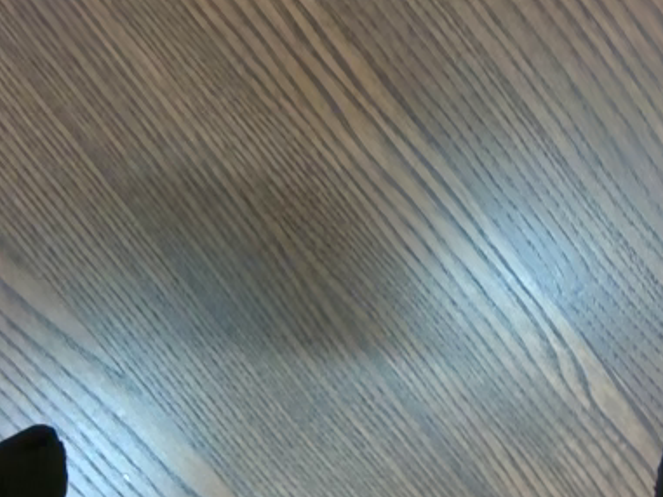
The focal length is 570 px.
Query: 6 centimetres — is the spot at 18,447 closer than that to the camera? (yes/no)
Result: no
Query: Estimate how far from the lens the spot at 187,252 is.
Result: 23.6 centimetres
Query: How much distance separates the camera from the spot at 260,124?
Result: 23.0 centimetres
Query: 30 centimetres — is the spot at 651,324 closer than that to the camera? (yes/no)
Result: yes
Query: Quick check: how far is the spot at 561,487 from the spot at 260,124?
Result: 20.4 centimetres
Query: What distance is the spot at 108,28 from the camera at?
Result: 22.7 centimetres
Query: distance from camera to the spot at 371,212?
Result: 23.2 centimetres
